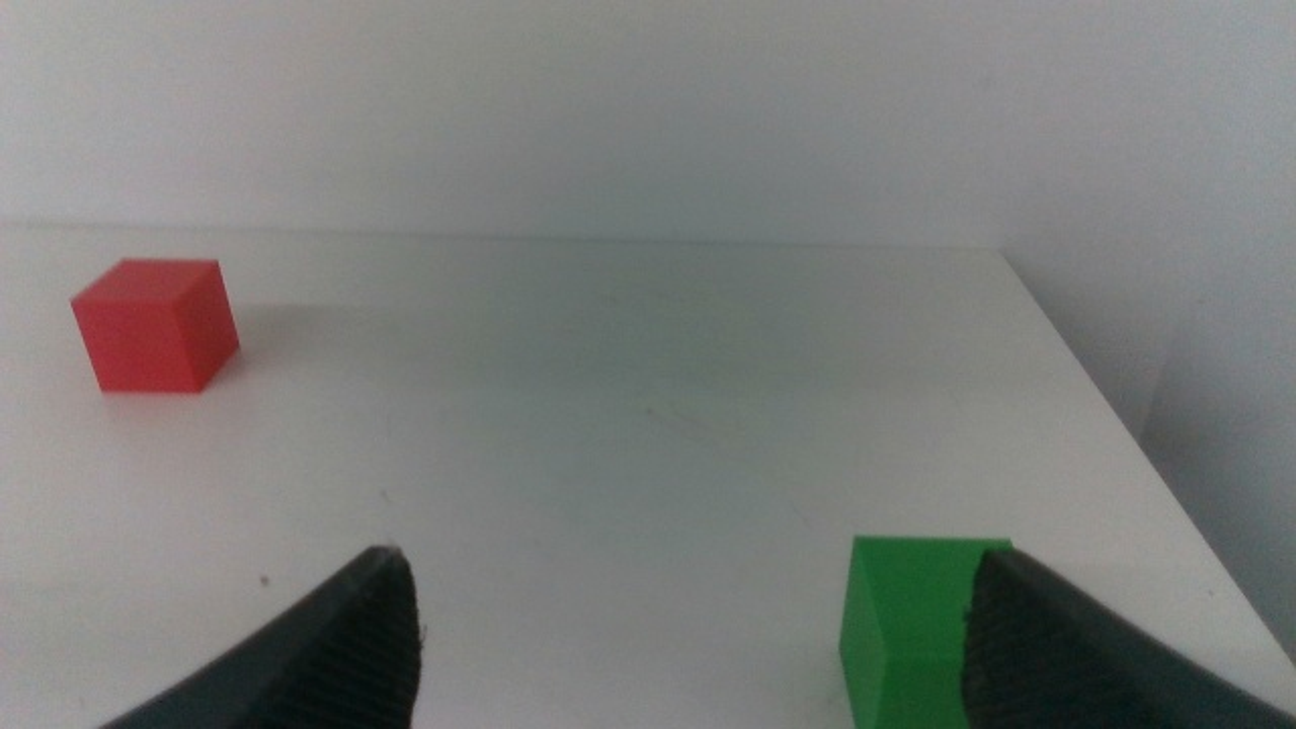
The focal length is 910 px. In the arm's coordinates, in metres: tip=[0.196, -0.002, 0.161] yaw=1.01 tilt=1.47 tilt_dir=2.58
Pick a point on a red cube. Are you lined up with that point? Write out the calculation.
Red cube: pixel (156, 322)
Where the gripper would land if it went straight down: below the image
Gap right in the image ≈ -0.243 m
Gap up in the image ≈ 0.309 m
Image right, in the arm's axes = (cos(yaw), sin(yaw)) = (cos(1.01), sin(1.01)) = (0.532, 0.847)
Image up, in the arm's axes = (-sin(yaw), cos(yaw)) = (-0.847, 0.532)
Move = gap right × image right + gap up × image up = -0.243 × (0.532, 0.847) + 0.309 × (-0.847, 0.532) = (-0.391, -0.041) m
Target = tip + move = (0.196, -0.002) + (-0.391, -0.041) = (-0.195, -0.043) m
Distance to move = √((-0.391)² + (-0.041)²) = 0.393 m
Lined up (within 0.02 m)? 0.393 ≥ 0.02, so no
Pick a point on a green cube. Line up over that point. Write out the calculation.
Green cube: pixel (922, 622)
Where the gripper would land if it went straight down: below the image
Gap right in the image ≈ 0.069 m
Gap up in the image ≈ 0.106 m
Image right, in the arm's axes = (cos(yaw), sin(yaw)) = (cos(1.01), sin(1.01)) = (0.532, 0.847)
Image up, in the arm's axes = (-sin(yaw), cos(yaw)) = (-0.847, 0.532)
Move = gap right × image right + gap up × image up = 0.069 × (0.532, 0.847) + 0.106 × (-0.847, 0.532) = (-0.053, 0.115) m
Target = tip + move = (0.196, -0.002) + (-0.053, 0.115) = (0.143, 0.113) m
Distance to move = √((-0.053)² + 0.115²) = 0.127 m
Lined up before moving (within 0.02 m)? 0.127 ≥ 0.02, so no
